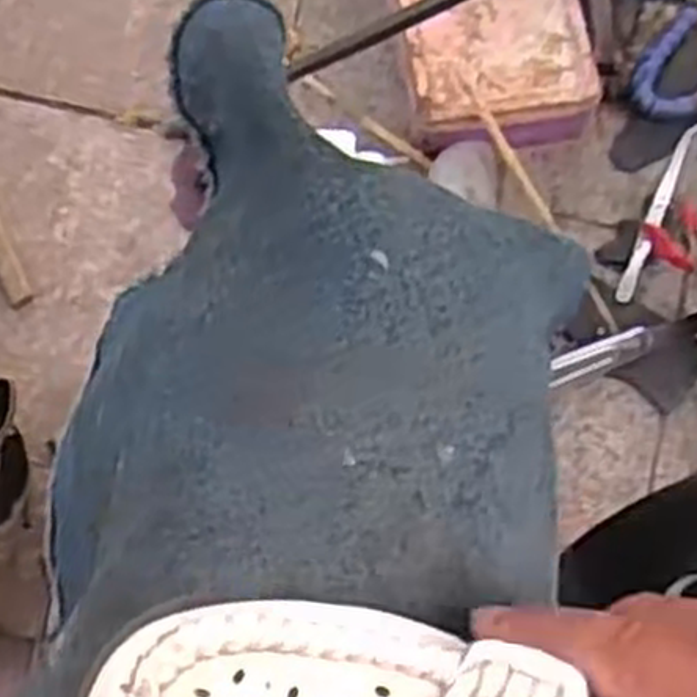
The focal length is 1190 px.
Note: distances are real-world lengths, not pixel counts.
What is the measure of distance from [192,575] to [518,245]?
130mm

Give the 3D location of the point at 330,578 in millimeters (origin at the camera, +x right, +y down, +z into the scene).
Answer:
(-5, 58, 297)

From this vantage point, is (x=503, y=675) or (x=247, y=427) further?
(x=247, y=427)

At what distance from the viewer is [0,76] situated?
0.82 m

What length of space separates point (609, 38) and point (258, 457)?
621 millimetres

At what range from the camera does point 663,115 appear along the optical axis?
2.712 ft

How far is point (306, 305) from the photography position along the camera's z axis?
30.8 cm

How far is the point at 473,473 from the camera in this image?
12.49 inches

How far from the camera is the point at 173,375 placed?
1.074 ft

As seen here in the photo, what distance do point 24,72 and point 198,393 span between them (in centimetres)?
58.3

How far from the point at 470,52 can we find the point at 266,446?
552mm

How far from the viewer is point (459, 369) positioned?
1.036ft

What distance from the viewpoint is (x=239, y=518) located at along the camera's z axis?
0.969 ft

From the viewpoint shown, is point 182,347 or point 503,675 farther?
point 182,347

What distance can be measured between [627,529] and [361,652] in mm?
234

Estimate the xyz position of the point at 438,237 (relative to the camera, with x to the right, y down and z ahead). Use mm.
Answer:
(24, -29, 322)

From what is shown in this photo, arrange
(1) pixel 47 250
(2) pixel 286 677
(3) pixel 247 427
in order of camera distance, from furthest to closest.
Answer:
(1) pixel 47 250 → (3) pixel 247 427 → (2) pixel 286 677

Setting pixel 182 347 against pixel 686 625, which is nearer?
pixel 686 625

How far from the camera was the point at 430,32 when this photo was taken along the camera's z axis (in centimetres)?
79.8

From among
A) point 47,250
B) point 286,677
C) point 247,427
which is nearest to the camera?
point 286,677

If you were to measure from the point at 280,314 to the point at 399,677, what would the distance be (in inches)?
3.86

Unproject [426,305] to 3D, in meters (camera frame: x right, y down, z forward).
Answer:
(0.020, -0.011, 0.313)

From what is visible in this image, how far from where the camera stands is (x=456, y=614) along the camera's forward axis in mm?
315
